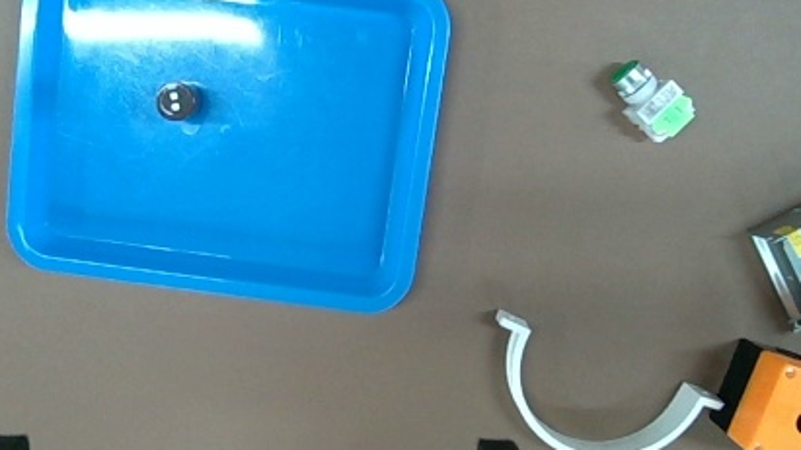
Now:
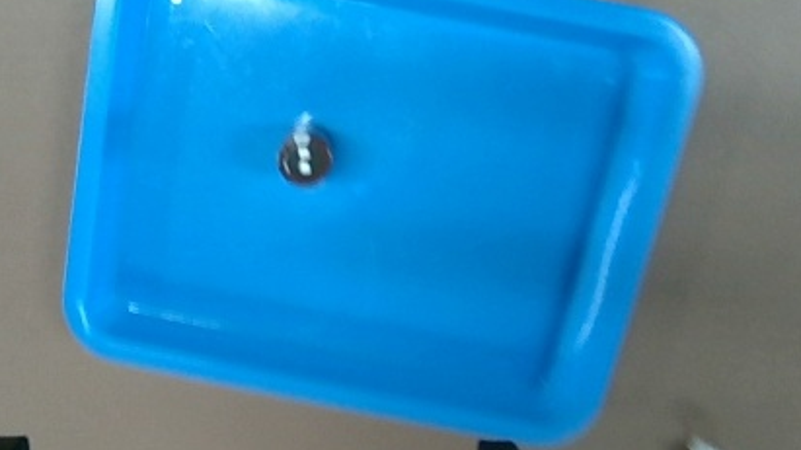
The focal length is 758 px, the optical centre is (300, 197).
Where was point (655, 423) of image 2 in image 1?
[466, 298]
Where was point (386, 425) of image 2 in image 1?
[262, 315]
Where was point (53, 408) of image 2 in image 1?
[4, 321]
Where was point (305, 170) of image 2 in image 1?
[175, 109]
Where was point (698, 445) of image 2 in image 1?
[498, 311]
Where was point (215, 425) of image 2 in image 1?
[130, 325]
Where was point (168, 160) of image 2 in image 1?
[83, 117]
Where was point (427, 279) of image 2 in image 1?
[281, 195]
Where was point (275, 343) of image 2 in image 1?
[171, 253]
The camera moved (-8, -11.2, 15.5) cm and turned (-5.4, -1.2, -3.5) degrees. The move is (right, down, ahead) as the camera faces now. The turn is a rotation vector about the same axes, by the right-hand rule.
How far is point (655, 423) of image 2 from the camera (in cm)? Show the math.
In image 1: (466, 298)
Lens distortion: small
Corrected for the turn = (466, 298) rotated by (5.4, 1.2, 3.5) degrees = (477, 237)
Parallax in y = 237 − 423 = -186 px
Pixels from centre = 237 − 197 = 40 px
Depth = (focal length × move down − pixels from centre × move ahead) ÷ parallax = (758 × (-11.2) − 40 × 15.5) ÷ (-186) = (-8489.6 − 620) ÷ (-186) = -9109.6 ÷ (-186) = 49.0 cm
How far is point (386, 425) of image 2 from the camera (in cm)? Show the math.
In image 1: (262, 315)
Lens distortion: small
Corrected for the turn = (262, 315) rotated by (5.4, 1.2, 3.5) degrees = (273, 241)
Parallax in y = 241 − 425 = -184 px
Pixels from centre = 241 − 197 = 44 px
Depth = (focal length × move down − pixels from centre × move ahead) ÷ parallax = (758 × (-11.2) − 44 × 15.5) ÷ (-184) = (-8489.6 − 682) ÷ (-184) = -9171.6 ÷ (-184) = 49.8 cm
